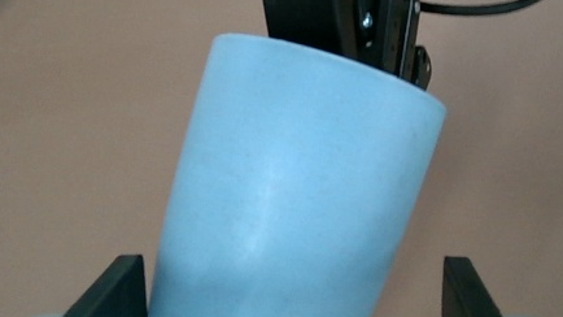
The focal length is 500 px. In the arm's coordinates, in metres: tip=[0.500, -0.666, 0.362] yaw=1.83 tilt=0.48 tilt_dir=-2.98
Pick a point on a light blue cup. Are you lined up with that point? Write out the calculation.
Light blue cup: pixel (309, 148)
Spot straight below the gripper: (294, 286)
Offset right in the image ≈ 0.004 m
Offset up in the image ≈ 0.031 m
Image right, in the arm's axes = (cos(yaw), sin(yaw)) = (cos(1.83), sin(1.83)) = (-0.256, 0.967)
Image up, in the arm's axes = (-sin(yaw), cos(yaw)) = (-0.967, -0.256)
Move = offset right · image right + offset up · image up = 0.004 · (-0.256, 0.967) + 0.031 · (-0.967, -0.256) = (-0.031, -0.004) m
Goal = tip + move = (0.500, -0.666) + (-0.031, -0.004) = (0.469, -0.670) m
Length of the move = √((-0.031)² + (-0.004)²) = 0.031 m
Lined up (within 0.02 m)? 0.031 ≥ 0.02, so no
